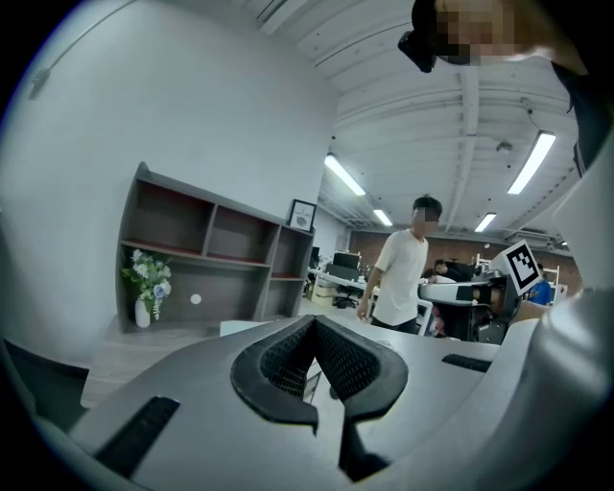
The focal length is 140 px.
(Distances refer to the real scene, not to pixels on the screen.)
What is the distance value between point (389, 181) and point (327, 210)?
7.328 ft

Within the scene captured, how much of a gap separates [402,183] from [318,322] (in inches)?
131.87

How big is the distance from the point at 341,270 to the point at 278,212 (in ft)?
7.903

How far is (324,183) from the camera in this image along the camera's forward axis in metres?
3.292

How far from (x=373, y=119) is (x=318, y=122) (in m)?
1.009

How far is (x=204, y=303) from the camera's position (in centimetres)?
58.0

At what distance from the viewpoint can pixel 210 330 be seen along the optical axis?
0.521m

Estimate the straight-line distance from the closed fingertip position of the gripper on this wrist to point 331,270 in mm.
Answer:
3088

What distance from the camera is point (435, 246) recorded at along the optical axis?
3.905 m

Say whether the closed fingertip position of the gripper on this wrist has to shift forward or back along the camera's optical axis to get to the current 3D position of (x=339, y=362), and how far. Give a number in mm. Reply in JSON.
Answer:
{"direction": "back", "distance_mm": 34}

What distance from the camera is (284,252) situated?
89.9cm

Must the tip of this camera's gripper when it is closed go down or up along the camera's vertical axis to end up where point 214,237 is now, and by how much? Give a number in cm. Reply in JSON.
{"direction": "up", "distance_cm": 8.7}

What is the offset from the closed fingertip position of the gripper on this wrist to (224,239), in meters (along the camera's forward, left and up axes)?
(0.523, 0.423, 0.079)

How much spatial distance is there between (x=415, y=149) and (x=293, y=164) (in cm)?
200.8

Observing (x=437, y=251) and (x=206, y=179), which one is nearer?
(x=206, y=179)

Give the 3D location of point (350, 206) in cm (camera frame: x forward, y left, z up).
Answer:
(422.7, -120.7, 114.9)

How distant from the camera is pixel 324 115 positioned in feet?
3.355

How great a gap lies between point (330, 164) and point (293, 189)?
52.93 inches

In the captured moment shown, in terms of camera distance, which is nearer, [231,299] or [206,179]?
[206,179]

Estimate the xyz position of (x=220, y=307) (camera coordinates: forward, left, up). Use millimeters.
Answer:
(635, 461, -321)

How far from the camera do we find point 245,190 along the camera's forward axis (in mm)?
674

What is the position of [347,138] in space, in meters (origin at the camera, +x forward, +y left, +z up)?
(1.855, -0.554, 1.591)

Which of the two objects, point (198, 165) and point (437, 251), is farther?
point (437, 251)

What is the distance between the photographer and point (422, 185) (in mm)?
2360

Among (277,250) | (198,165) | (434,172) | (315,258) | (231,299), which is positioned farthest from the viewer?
(315,258)

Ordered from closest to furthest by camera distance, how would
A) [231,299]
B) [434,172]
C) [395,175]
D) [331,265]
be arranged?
[231,299] < [434,172] < [395,175] < [331,265]

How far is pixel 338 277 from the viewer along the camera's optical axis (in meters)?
2.982
